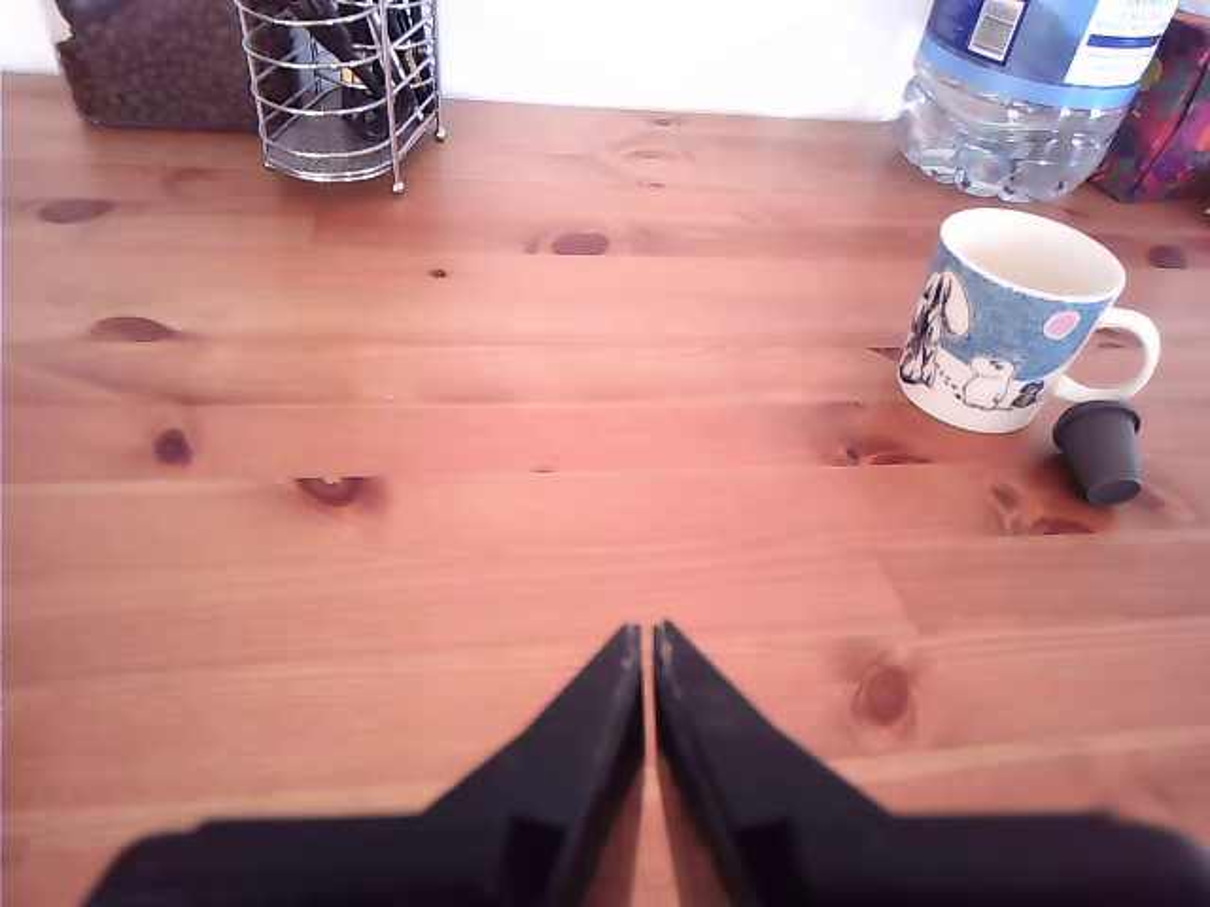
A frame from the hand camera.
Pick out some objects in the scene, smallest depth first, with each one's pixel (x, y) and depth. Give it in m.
1. blue and white mug: [1008, 299]; 0.373 m
2. bag of coffee beans: [133, 63]; 0.526 m
3. metal wire basket: [339, 135]; 0.547 m
4. clear plastic water bottle: [1023, 101]; 0.575 m
5. dark patterned box: [1161, 150]; 0.623 m

